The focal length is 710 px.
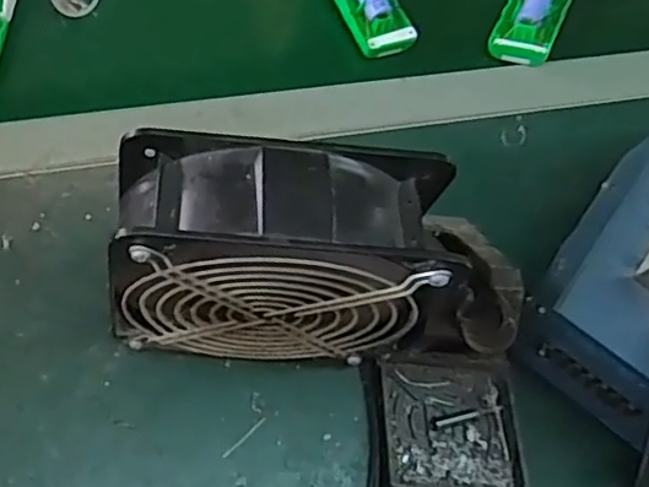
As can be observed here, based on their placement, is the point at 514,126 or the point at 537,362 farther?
the point at 514,126

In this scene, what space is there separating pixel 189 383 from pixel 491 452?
16.4 cm

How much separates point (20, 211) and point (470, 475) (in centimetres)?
29.0

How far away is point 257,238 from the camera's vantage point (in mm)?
276

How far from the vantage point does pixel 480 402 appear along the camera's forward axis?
0.420 metres

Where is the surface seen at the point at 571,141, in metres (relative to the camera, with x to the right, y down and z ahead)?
(0.153, -0.067, 0.492)

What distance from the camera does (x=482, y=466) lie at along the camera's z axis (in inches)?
15.95

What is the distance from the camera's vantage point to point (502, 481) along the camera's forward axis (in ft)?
1.324

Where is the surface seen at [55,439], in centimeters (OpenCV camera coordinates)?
(-14.2, 10.4, 36.0)

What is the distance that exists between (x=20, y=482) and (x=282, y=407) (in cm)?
14.4

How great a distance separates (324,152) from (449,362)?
0.175m

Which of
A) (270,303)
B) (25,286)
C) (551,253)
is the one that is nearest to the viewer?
(270,303)

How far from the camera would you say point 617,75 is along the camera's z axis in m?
0.503

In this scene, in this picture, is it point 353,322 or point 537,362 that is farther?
point 537,362

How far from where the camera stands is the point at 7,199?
15.86 inches

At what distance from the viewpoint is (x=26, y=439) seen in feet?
1.164

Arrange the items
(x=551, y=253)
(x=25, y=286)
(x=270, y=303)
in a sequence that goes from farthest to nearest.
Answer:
(x=551, y=253) → (x=25, y=286) → (x=270, y=303)

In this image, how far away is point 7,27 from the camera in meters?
0.440

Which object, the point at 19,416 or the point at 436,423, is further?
the point at 436,423

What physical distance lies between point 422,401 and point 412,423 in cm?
1.4

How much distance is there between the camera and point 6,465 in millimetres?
348

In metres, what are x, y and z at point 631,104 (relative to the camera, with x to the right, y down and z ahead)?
(0.188, -0.090, 0.491)

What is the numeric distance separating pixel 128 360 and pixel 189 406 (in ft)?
0.139
